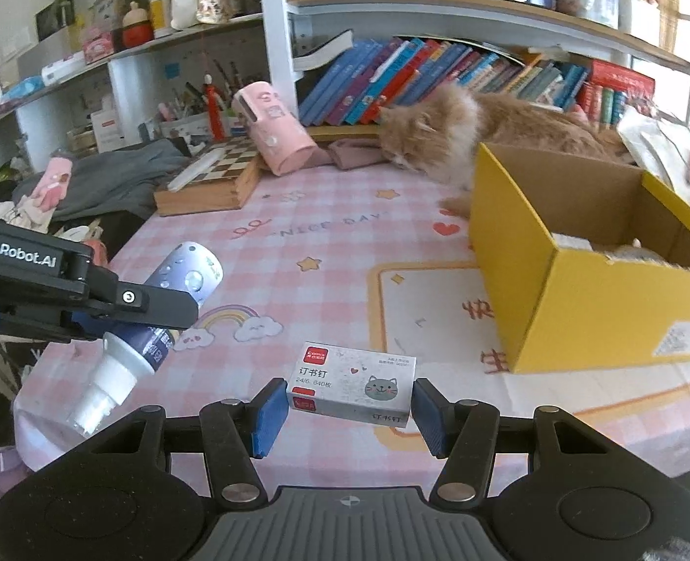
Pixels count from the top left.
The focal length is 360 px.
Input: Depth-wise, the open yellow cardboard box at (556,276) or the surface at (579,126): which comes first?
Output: The open yellow cardboard box at (556,276).
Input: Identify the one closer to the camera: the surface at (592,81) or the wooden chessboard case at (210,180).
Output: The wooden chessboard case at (210,180).
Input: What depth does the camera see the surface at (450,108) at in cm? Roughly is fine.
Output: 53 cm.
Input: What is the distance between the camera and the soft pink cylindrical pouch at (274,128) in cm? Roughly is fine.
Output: 55 cm.
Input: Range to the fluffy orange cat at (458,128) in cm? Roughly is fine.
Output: 53 cm.
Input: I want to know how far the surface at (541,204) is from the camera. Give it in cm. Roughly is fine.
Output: 39 cm.
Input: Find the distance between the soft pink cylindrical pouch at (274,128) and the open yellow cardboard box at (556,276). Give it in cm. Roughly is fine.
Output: 49 cm.
